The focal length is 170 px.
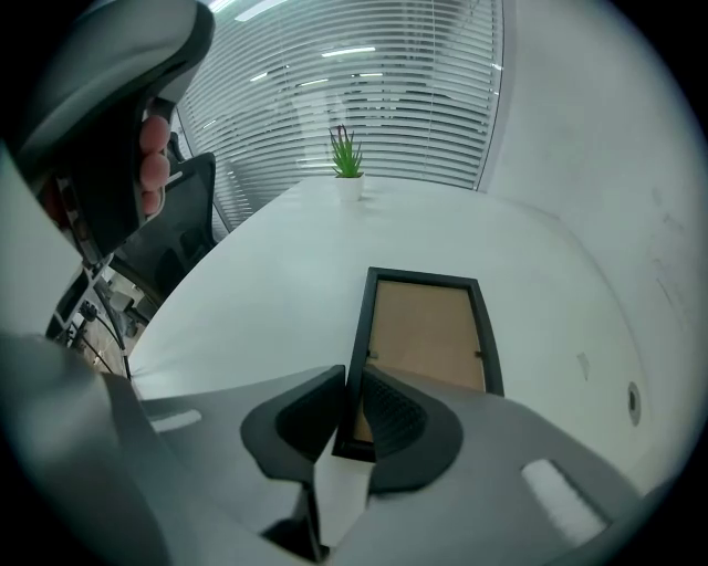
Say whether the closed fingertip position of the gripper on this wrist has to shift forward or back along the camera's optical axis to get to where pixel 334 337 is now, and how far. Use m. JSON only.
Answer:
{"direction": "forward", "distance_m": 0.028}

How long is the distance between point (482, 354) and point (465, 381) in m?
0.03

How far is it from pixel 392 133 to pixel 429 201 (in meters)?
0.24

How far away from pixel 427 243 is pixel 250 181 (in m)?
0.71

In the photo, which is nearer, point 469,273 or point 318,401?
point 318,401

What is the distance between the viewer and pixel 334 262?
198 millimetres

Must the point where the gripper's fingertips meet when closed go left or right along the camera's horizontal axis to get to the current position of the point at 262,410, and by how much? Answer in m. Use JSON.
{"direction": "left", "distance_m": 0.027}

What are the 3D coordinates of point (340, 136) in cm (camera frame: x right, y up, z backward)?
(-2.4, 26.4, -25.1)

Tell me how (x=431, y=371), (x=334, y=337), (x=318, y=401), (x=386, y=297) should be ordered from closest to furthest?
(x=318, y=401), (x=431, y=371), (x=334, y=337), (x=386, y=297)

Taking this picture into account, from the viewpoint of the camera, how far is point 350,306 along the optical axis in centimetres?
15.5

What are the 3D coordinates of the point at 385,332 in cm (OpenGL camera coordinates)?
(2.7, -4.3, -13.3)

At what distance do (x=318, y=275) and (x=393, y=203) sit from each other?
0.737 ft

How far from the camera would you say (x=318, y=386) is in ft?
0.24

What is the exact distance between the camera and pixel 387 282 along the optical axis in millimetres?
169

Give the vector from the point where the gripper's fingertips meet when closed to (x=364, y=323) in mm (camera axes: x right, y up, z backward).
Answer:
(16, 18, -27)

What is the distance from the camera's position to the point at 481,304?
0.14 m

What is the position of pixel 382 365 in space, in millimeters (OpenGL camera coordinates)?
(23, -67, -122)

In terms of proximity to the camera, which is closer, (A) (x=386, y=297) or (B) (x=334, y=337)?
(B) (x=334, y=337)

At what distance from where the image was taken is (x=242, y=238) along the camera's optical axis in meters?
0.26

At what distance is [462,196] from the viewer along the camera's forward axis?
350 mm

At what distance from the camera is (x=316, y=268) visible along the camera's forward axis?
7.59 inches

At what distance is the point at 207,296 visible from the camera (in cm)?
17.0

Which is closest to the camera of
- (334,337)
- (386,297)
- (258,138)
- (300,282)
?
(334,337)

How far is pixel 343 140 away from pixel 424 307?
0.31 m

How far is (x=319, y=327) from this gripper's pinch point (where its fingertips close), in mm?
44

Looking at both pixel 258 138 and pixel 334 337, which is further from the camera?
pixel 258 138

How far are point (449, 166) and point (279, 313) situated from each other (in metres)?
0.55
